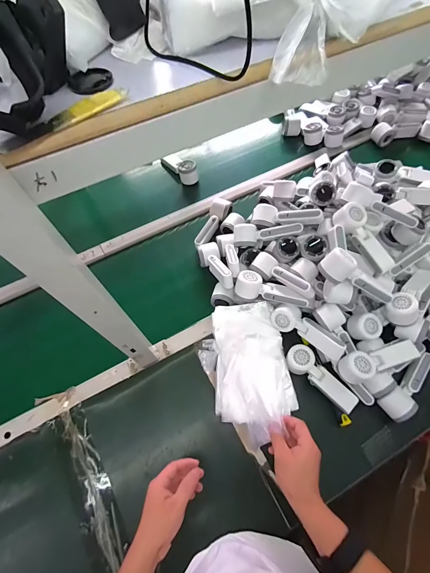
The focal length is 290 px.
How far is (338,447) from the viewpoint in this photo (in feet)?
1.99

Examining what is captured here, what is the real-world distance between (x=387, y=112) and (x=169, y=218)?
0.83 meters

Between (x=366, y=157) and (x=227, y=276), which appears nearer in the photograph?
(x=227, y=276)

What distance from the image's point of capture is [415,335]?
0.62 meters

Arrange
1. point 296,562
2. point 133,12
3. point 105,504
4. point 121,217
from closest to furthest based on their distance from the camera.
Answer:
point 133,12 → point 296,562 → point 105,504 → point 121,217

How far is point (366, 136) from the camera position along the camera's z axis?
1.01 m

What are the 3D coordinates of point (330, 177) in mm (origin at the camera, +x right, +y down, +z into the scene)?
(313, -295, 795)

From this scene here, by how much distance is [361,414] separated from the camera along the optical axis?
2.028ft

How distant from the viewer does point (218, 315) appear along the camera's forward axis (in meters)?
0.66

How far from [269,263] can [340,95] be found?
788 mm

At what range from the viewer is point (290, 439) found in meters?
0.47

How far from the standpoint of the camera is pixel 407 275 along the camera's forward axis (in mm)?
682

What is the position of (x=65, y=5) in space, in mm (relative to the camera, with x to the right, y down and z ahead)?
(-128, -242, 252)

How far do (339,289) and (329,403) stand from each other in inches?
9.86

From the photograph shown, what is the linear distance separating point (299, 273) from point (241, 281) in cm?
13.6

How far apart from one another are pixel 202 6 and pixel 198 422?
640 mm

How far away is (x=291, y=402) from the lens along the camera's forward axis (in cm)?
60.5

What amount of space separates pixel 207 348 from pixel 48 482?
0.41 meters

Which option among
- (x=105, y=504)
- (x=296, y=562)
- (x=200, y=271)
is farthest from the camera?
(x=200, y=271)

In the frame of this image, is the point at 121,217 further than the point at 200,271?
Yes

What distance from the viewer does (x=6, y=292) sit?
0.77m

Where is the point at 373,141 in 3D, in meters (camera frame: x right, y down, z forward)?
(0.541, -0.495, 0.997)

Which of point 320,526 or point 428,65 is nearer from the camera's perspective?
point 320,526
